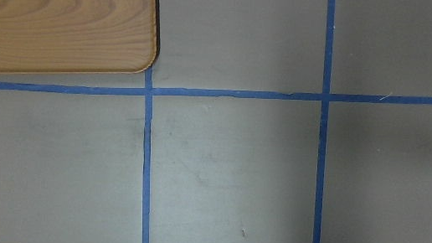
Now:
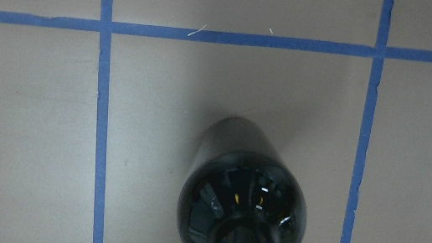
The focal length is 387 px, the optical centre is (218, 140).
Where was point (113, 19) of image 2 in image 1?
[330, 92]
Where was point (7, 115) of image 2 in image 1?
[257, 158]
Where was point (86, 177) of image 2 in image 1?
[309, 197]
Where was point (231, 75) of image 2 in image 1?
[409, 124]
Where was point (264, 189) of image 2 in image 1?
out of view
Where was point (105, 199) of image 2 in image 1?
[321, 213]
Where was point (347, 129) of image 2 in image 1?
out of view
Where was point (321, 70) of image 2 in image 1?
out of view
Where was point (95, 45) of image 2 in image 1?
[318, 109]
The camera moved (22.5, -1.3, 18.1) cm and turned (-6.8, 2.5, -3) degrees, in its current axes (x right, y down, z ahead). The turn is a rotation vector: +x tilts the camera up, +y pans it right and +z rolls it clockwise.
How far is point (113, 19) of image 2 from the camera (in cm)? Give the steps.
Match in image 1: (330, 92)
Lens distortion: small
Corrected for the turn = (330, 92) rotated by (6.8, -2.5, 3) degrees = (318, 51)
Shift in x = 318 - 113 = 205 px
Pixels from centre = 318 - 218 = 100 px
Depth = (focal length * move right - pixels from centre * move ahead) / shift = (387 * 22.5 - 100 * 18.1) / 205 = (8707.5 - 1810) / 205 = 6897.5 / 205 = 33.6 cm
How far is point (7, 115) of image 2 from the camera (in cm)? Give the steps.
Match in image 1: (257, 158)
Lens distortion: small
Corrected for the turn = (257, 158) rotated by (6.8, -2.5, 3) degrees = (240, 114)
Shift in x = 240 - 7 = 233 px
Pixels from centre = 240 - 218 = 22 px
Depth = (focal length * move right - pixels from centre * move ahead) / shift = (387 * 22.5 - 22 * 18.1) / 233 = (8707.5 - 398.2) / 233 = 8309.3 / 233 = 35.7 cm
